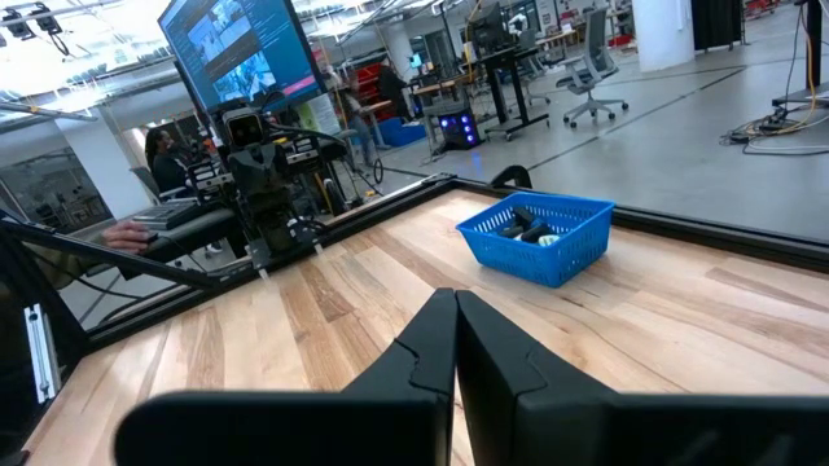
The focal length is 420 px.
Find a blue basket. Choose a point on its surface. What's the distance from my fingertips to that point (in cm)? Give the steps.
Where the fingertips would meet: at (456, 307), depth: about 10.9 cm
Blue basket: at (562, 207), depth: about 51.4 cm
Forward = object depth - fingertip depth = 51.4 - 10.9 = 40.5 cm
Right of the fingertips: about 16.9 cm
Down from the fingertips: about -5.2 cm
Total distance = sqrt(forward^2 + right^2 + down^2) = sqrt(40.5^2 + 16.9^2 + (-5.2)^2) = 44.2 cm
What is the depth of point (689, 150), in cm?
283.1
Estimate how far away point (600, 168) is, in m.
2.993
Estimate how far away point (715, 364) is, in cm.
29.8
